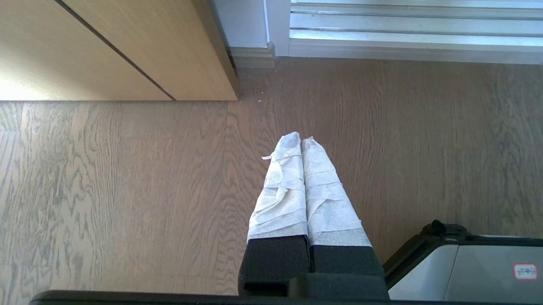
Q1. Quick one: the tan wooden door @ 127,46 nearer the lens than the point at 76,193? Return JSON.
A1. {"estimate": true}

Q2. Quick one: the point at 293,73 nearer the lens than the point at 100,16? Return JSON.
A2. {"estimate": false}

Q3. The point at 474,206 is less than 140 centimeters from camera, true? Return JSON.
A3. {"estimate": true}

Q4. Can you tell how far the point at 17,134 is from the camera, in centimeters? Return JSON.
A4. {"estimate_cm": 68.7}

